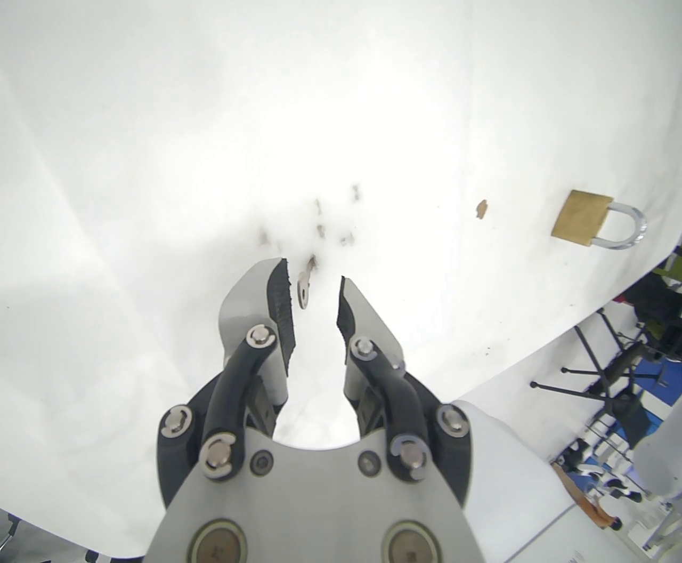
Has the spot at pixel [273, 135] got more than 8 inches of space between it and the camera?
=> No.
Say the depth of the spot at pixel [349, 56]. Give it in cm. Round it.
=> Roughly 11 centimetres.
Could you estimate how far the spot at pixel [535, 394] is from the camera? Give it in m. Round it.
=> Roughly 2.26 metres.
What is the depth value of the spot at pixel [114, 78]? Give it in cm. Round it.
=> Roughly 8 centimetres.
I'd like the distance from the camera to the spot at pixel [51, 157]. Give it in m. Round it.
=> Roughly 0.09 metres.
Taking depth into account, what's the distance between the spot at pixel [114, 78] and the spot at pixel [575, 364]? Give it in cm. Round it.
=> Roughly 352 centimetres.
